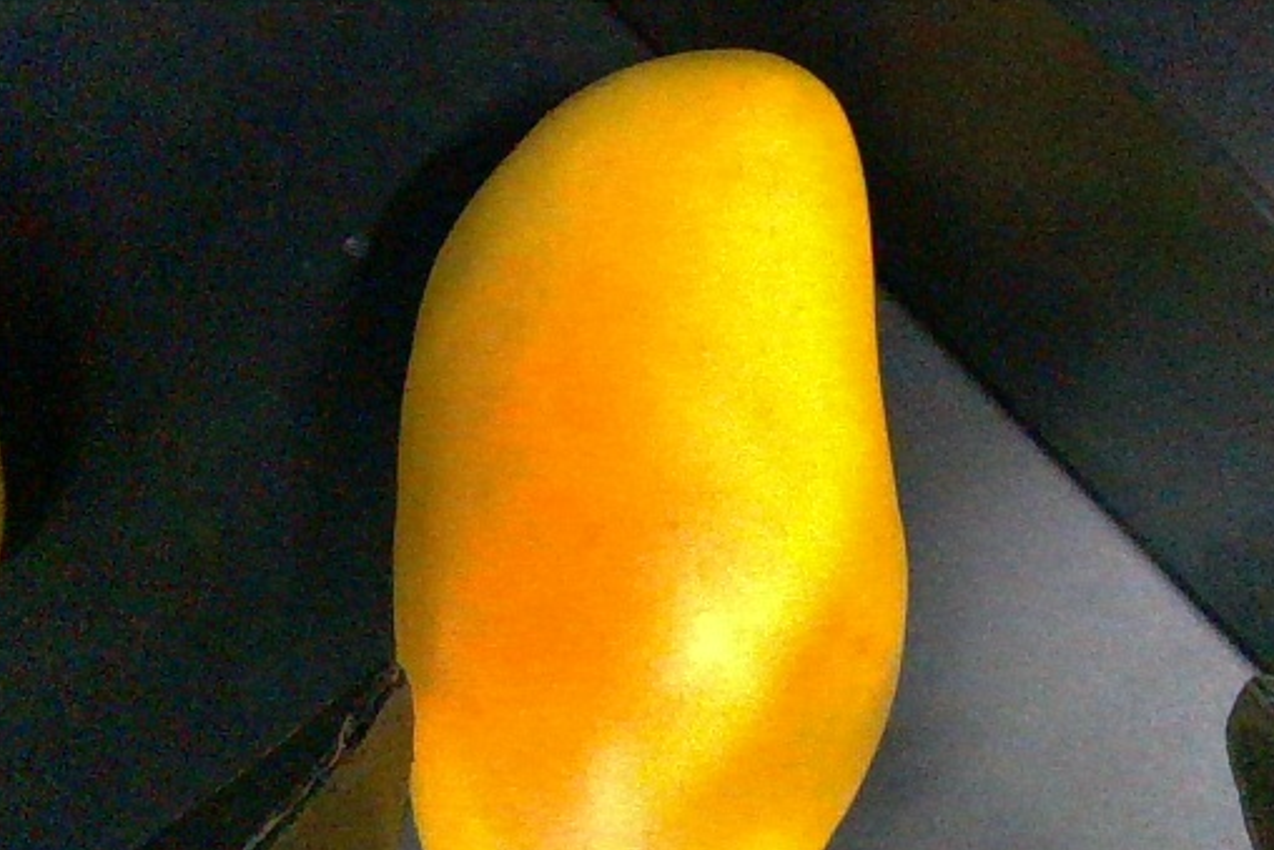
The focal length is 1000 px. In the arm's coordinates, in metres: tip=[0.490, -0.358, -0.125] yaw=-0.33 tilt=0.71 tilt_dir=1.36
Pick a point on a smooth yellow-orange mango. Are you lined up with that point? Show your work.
Smooth yellow-orange mango: pixel (650, 522)
Spot straight below the gripper: (817, 704)
Offset right in the image ≈ -0.017 m
Offset up in the image ≈ 0.019 m
Image right, in the arm's axes = (cos(yaw), sin(yaw)) = (cos(-0.33), sin(-0.33)) = (0.946, -0.324)
Image up, in the arm's axes = (-sin(yaw), cos(yaw)) = (0.324, 0.946)
Move = offset right × image right + offset up × image up = -0.017 × (0.946, -0.324) + 0.019 × (0.324, 0.946) = (-0.010, 0.023) m
Goal = tip + move = (0.490, -0.358) + (-0.010, 0.023) = (0.480, -0.335) m
Distance to move = √((-0.010)² + 0.023²) = 0.025 m
Lined up (within 0.02 m)? 0.025 ≥ 0.02, so no
